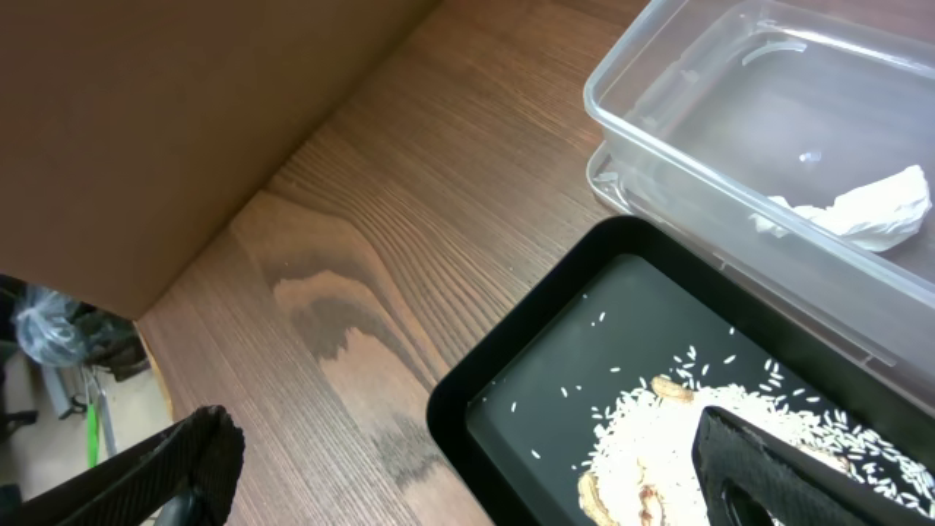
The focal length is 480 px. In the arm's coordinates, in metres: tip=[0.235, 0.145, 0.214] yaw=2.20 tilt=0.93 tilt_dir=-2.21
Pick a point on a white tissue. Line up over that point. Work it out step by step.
White tissue: at (862, 205)
Where the gripper would land: (602, 461)
Offset right in the image ≈ 0.153 m
Offset up in the image ≈ 0.126 m
Image right, in the arm's axes = (cos(yaw), sin(yaw)) = (cos(2.20), sin(2.20)) = (-0.589, 0.808)
Image up, in the arm's axes = (-sin(yaw), cos(yaw)) = (-0.808, -0.589)
Move = offset right · image right + offset up · image up = 0.153 · (-0.589, 0.808) + 0.126 · (-0.808, -0.589) = (-0.192, 0.049) m
Goal = tip + move = (0.235, 0.145) + (-0.192, 0.049) = (0.043, 0.194) m
Distance to move = √((-0.192)² + 0.049²) = 0.198 m
Lined up to begin with (within 0.02 m)? 0.198 ≥ 0.02, so no
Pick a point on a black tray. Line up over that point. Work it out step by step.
Black tray: at (510, 395)
Where the gripper would land: (602, 461)
Offset right in the image ≈ -0.056 m
Offset up in the image ≈ 0.042 m
Image right, in the arm's axes = (cos(yaw), sin(yaw)) = (cos(2.20), sin(2.20)) = (-0.589, 0.808)
Image up, in the arm's axes = (-sin(yaw), cos(yaw)) = (-0.808, -0.589)
Move = offset right · image right + offset up · image up = -0.056 · (-0.589, 0.808) + 0.042 · (-0.808, -0.589) = (-0.001, -0.070) m
Goal = tip + move = (0.235, 0.145) + (-0.001, -0.070) = (0.234, 0.075) m
Distance to move = √((-0.001)² + (-0.070)²) = 0.070 m
Lined up to begin with (within 0.02 m)? 0.070 ≥ 0.02, so no
